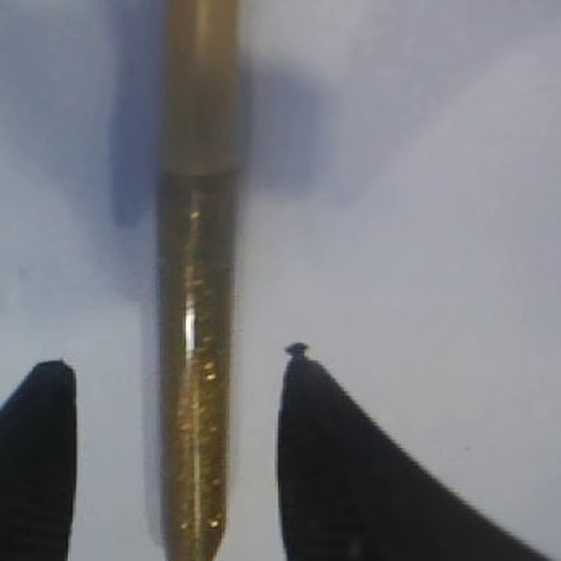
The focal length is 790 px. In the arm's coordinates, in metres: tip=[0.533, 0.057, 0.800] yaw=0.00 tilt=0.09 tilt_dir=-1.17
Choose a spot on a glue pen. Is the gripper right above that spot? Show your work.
Glue pen: at (198, 301)
Going straight down, the gripper lands at: (174, 328)
Error right in the image ≈ 0.004 m
Error up in the image ≈ 0.005 m
Image right, in the arm's axes = (cos(yaw), sin(yaw)) = (cos(0.00), sin(0.00)) = (1.000, 0.000)
Image up, in the arm's axes = (-sin(yaw), cos(yaw)) = (0.000, 1.000)
Move = error right * image right + error up * image up = 0.004 * (1.000, 0.000) + 0.005 * (0.000, 1.000) = (0.004, 0.005) m
New position = tip + move = (0.533, 0.057) + (0.004, 0.005) = (0.537, 0.062) m
Distance to move = sqrt(0.004^2 + 0.005^2) = 0.006 m
Lined up (within 0.02 m)? 0.006 < 0.02, so yes
